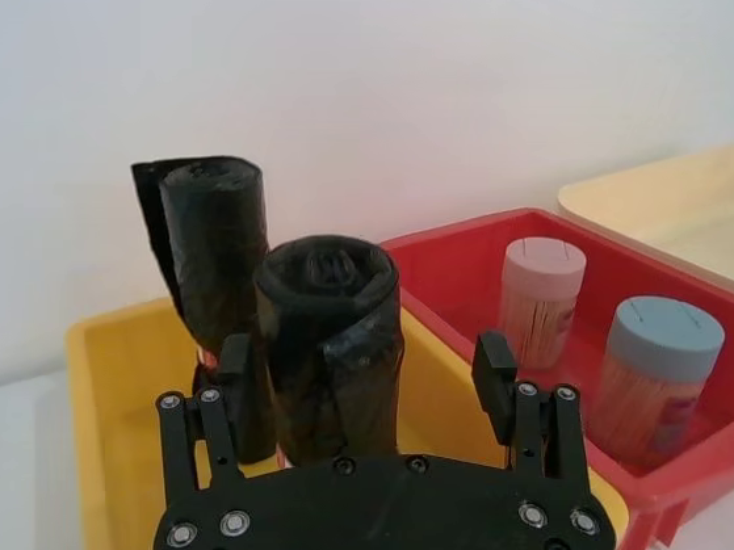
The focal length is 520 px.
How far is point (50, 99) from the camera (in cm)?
30.0
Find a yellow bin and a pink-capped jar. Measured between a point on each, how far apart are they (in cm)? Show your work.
Yellow bin: at (130, 355), depth ~ 33.2 cm
Pink-capped jar: at (541, 267), depth ~ 35.3 cm
Gap in the image plane ~ 27.8 cm
Depth gap = 35.3 - 33.2 = 2.1 cm
Straight-line distance = sqrt(gap in the image plane**2 + depth gap**2) = sqrt(27.8**2 + 2.1**2) = 27.9 cm
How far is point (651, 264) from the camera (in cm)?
37.8
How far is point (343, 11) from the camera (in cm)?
35.9
